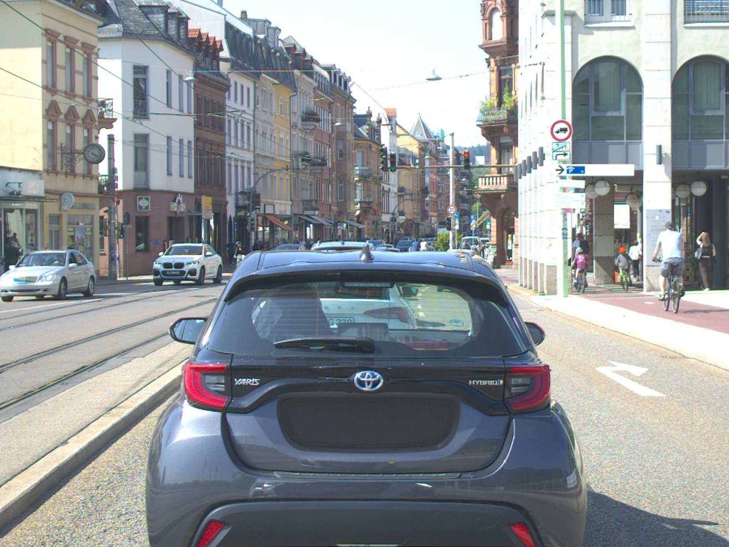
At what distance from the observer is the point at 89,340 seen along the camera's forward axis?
23.9 m

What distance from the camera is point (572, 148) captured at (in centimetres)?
4126

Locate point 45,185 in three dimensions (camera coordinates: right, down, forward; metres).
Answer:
(-12.86, -3.51, 62.94)

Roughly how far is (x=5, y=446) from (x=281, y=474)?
5566 millimetres

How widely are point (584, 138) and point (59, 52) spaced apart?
32832 millimetres

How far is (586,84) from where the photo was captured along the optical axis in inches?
1763

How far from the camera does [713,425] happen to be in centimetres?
1347

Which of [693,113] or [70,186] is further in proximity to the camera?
[70,186]

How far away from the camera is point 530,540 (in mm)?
5905

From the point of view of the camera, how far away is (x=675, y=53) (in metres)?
44.6

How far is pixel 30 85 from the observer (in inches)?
2626

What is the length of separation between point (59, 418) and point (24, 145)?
55.8m

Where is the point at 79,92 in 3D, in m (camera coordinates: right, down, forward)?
(-12.70, -8.02, 69.70)

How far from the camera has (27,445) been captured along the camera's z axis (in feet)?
36.1

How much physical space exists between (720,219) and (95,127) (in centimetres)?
3113

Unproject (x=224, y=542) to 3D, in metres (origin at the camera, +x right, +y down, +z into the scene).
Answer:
(-0.53, 1.01, 5.89)

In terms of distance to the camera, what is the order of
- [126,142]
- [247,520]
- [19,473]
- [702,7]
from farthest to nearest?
[126,142], [702,7], [19,473], [247,520]

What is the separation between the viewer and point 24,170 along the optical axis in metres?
63.1

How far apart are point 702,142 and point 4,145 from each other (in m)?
33.5

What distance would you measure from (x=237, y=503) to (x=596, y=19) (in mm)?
40297

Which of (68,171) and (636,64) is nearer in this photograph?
(636,64)

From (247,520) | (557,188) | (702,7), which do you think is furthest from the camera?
(557,188)

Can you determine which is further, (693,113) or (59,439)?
(693,113)
